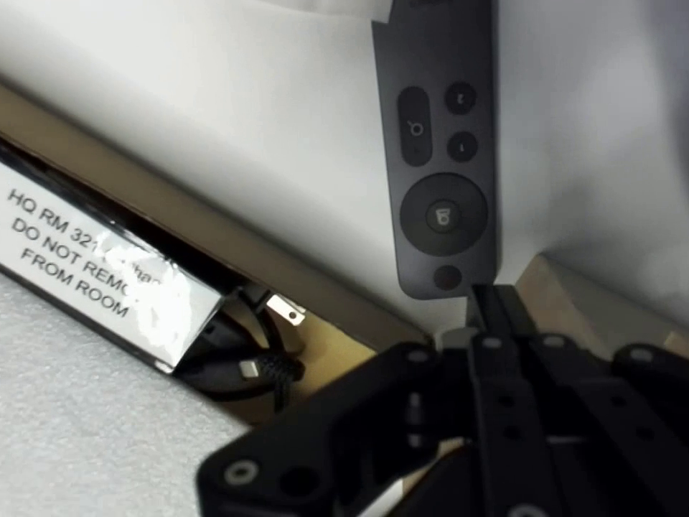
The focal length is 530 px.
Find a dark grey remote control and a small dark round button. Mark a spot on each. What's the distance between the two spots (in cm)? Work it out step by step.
Dark grey remote control: at (436, 161), depth ≈ 22.2 cm
Small dark round button: at (447, 278), depth ≈ 24.4 cm
Gap across the image ≈ 5.0 cm
Depth gap = 24.4 − 22.2 = 2.2 cm
Total distance = √(gap across the image² + depth gap²) = √(5.0² + 2.2²) = 5.5 cm
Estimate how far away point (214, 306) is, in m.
0.211
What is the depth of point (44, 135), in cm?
19.9
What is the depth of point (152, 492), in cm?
21.8
